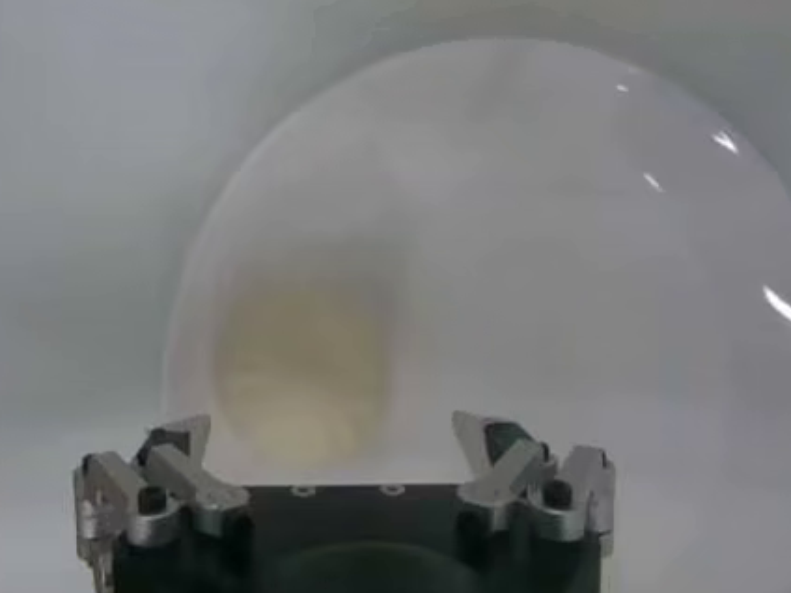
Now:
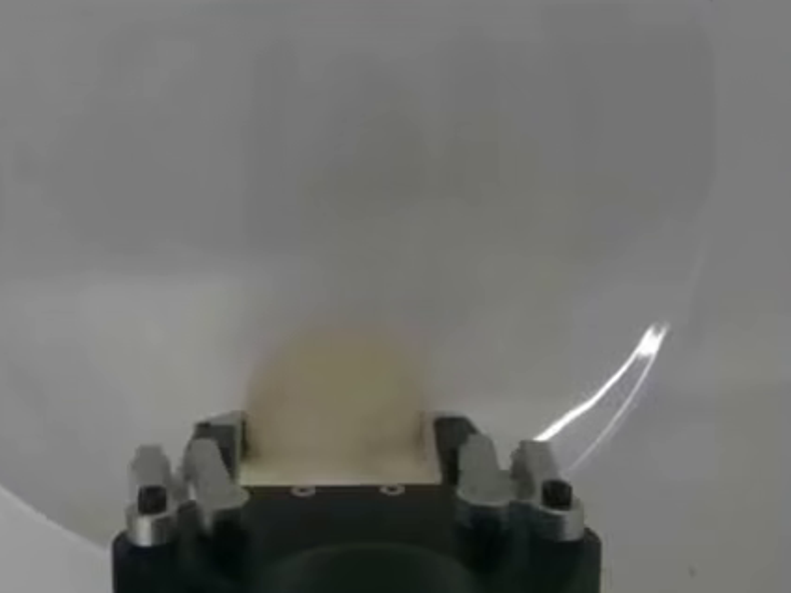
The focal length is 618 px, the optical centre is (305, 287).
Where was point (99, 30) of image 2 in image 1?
[353, 288]
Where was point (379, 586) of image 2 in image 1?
on the gripper
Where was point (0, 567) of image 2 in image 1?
out of view
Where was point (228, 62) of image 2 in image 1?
[443, 314]
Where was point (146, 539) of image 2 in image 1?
on the gripper
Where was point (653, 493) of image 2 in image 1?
out of view
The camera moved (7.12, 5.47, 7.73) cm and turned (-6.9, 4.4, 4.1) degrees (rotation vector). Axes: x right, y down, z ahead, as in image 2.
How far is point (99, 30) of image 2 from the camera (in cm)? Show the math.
Match in image 1: (353, 288)
Lens distortion: small
With the camera's turn undone = (353, 288) rotated by (6.9, -4.4, -4.1) degrees = (303, 212)
Shift in x = 303 - 99 = 204 px
Pixels from centre = 303 - 305 = -2 px
Depth = (focal length · move right - pixels from centre · move ahead) / shift = (618 · 7.12 - (-2) · 7.73) / 204 = (4400.16 - (-15.46)) / 204 = 4415.62 / 204 = 21.6 cm
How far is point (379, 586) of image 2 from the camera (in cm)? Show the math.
Match in image 1: it moves with the camera, so can't triangulate
Depth by eye ≈ 12.8 cm
